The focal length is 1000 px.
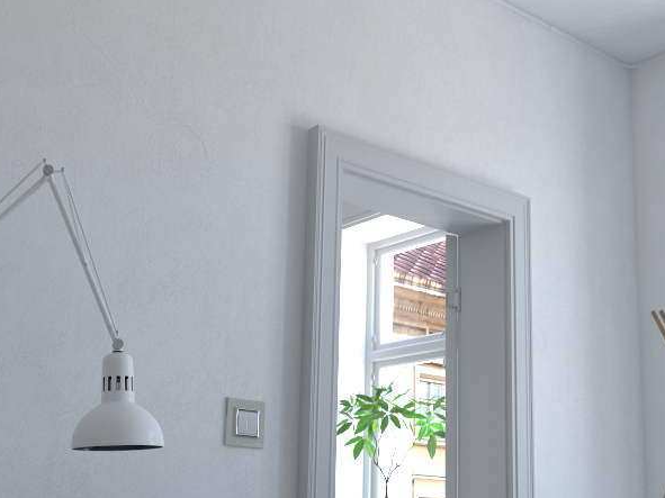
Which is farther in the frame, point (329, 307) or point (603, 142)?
point (603, 142)

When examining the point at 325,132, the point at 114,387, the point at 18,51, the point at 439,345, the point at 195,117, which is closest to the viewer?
the point at 114,387

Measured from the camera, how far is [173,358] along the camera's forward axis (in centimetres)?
257

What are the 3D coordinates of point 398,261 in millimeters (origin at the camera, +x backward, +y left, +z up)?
(-5682, -377, -72)

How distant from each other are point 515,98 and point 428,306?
1.93 metres

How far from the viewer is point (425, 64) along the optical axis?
3.42 metres

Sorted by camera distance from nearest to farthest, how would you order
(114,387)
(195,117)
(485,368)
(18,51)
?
(114,387)
(18,51)
(195,117)
(485,368)

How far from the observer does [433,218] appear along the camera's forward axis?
345 cm

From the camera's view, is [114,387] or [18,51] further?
[18,51]

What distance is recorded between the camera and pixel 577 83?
397 cm

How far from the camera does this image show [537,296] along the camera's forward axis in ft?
11.7

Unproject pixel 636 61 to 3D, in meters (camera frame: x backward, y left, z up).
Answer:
(-4.19, -1.25, 0.77)

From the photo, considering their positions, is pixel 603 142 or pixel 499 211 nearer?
pixel 499 211

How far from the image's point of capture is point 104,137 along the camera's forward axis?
258 centimetres

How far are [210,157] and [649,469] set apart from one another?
2.13m

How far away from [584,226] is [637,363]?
581 millimetres

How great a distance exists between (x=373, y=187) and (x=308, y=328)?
0.57 meters

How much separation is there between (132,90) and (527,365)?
1.61 m

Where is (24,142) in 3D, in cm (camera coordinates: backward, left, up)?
(-244, 75, 26)

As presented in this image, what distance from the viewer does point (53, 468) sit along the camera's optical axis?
2305 millimetres

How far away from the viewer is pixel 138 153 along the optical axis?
8.64 feet

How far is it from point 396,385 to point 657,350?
1.91m

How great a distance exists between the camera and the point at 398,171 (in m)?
3.17
